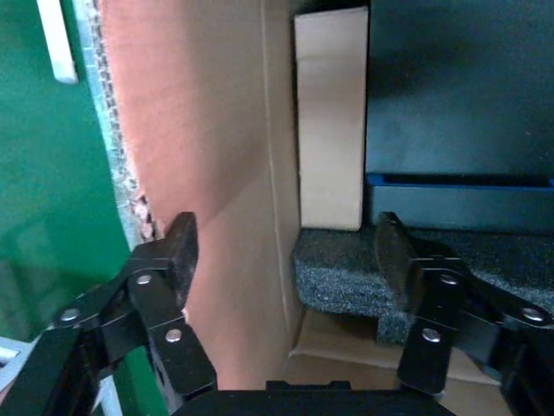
Find the depth of pixel column 381, row 50. (in centimetres)
32.7

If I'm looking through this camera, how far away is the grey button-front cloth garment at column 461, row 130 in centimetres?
not in the image

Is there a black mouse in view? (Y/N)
N

